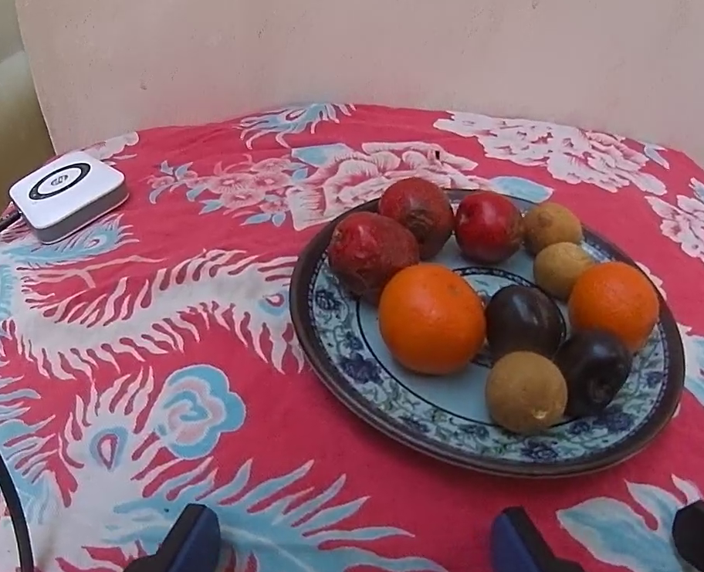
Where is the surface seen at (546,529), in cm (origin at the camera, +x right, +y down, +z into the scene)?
(5.5, 6.5, 11.0)

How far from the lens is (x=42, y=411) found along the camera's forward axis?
0.139 m

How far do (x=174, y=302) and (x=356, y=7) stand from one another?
9.61 inches

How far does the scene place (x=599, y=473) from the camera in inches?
4.80

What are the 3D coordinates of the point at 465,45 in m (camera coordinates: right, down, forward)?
(0.082, -0.184, 0.315)

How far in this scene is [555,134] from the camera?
33.3 cm

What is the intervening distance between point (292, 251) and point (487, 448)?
11.7 cm

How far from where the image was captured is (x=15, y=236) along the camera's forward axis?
23.4 cm

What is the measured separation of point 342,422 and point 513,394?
0.168 ft

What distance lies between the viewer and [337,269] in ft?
0.531

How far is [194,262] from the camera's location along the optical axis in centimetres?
18.6

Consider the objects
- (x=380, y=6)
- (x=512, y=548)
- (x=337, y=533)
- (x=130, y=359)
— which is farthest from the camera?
(x=380, y=6)

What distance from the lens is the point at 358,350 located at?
0.509 ft

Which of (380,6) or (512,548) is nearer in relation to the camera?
(512,548)

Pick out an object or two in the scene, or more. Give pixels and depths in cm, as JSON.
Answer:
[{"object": "blue-patterned plate", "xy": [433, 414], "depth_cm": 13.6}, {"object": "brown round fruit", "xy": [526, 392], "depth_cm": 12.0}, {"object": "red floral tablecloth", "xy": [79, 356], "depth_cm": 16.0}, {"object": "dark plum", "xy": [594, 364], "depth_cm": 12.6}]

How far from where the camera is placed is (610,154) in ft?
1.070

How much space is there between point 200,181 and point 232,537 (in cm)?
20.7

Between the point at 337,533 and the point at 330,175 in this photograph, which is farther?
the point at 330,175
